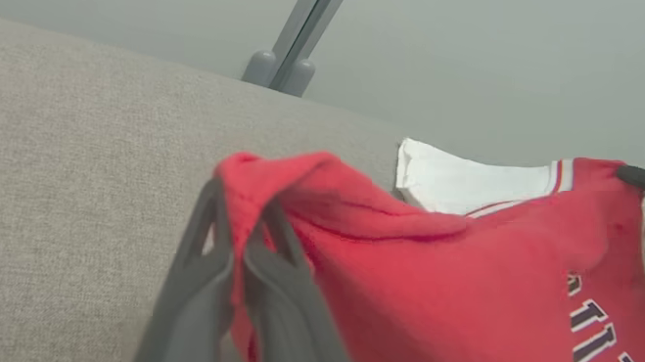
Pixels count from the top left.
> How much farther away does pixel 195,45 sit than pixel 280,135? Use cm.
35.2
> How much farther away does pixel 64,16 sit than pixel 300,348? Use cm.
52.6
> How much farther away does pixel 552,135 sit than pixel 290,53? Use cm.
34.0
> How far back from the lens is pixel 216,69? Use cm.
73.7
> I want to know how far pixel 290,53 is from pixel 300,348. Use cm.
73.1
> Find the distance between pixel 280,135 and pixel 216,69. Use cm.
44.2
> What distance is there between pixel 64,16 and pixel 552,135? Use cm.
98.4
